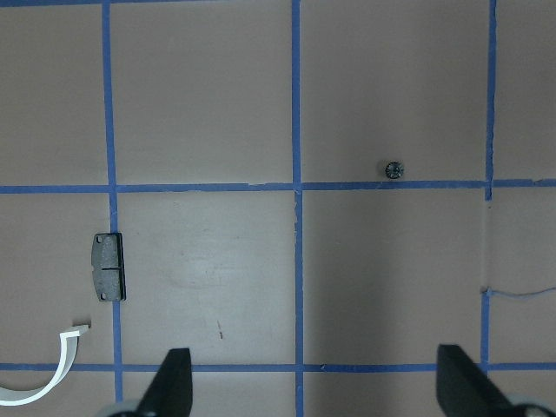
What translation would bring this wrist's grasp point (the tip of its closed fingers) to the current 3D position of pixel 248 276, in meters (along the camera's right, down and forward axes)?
(-0.055, 0.030, 0.366)

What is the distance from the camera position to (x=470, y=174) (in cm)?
51.3

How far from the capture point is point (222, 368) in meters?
0.534

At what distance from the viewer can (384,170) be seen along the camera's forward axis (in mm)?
515

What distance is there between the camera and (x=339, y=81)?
0.508m

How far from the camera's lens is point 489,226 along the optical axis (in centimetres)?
51.6

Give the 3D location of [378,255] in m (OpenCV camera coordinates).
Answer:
(0.127, 0.059, 0.522)

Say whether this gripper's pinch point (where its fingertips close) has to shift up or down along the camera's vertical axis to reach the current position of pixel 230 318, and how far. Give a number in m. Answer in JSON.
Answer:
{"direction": "down", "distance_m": 0.085}

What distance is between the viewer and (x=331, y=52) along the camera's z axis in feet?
1.661

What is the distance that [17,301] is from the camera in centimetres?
53.4

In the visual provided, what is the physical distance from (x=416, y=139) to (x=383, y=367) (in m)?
0.300

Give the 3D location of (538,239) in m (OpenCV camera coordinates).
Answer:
(0.331, 0.038, 0.516)

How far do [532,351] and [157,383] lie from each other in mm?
563

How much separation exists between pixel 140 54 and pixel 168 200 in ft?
0.618

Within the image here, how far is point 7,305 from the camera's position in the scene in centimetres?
53.4

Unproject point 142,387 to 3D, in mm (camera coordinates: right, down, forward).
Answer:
(-185, 238, 538)

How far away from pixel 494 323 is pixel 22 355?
62.7 cm

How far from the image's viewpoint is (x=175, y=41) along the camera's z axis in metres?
0.509

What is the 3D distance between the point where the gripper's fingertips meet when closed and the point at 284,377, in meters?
0.408

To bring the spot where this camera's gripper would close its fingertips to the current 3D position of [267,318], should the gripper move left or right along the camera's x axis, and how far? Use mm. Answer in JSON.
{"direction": "left", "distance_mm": 30}

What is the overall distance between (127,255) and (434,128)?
0.429 metres

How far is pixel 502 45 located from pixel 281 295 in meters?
0.421
